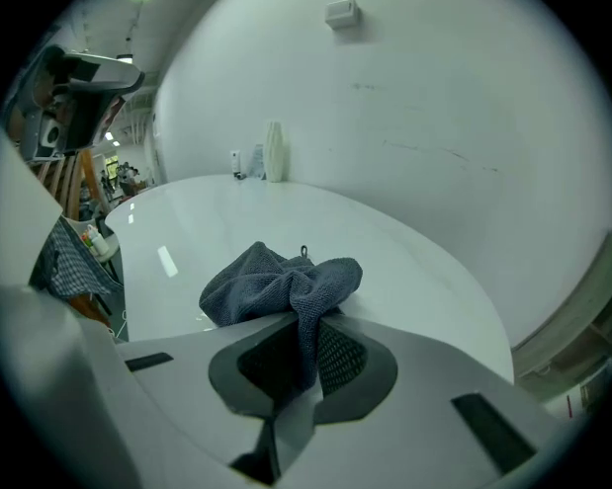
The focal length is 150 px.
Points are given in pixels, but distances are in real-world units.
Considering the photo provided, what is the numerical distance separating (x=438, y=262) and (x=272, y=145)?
55.2 cm

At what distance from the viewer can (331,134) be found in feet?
1.258

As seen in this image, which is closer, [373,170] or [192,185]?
[373,170]

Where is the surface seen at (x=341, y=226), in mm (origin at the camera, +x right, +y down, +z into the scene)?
(66, -33, 272)

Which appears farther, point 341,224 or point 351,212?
point 351,212

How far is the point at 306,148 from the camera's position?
0.450 metres

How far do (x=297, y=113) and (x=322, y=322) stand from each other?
58.6 centimetres

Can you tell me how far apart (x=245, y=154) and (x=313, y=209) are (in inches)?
21.12

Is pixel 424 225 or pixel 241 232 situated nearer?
pixel 241 232

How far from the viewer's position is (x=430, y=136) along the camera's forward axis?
0.244 meters

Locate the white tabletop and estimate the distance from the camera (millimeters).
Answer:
(406, 263), 194 millimeters

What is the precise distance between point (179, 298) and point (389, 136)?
0.517m

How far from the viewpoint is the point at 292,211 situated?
31.2 centimetres

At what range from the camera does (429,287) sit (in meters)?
0.156

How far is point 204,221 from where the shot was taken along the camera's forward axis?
0.861ft

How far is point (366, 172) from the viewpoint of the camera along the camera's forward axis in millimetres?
383

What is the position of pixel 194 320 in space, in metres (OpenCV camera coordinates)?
(-0.105, 0.072, 0.113)

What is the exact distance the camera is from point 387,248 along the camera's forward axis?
8.74 inches

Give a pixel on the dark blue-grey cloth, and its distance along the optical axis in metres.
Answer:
[277, 284], 0.106 metres
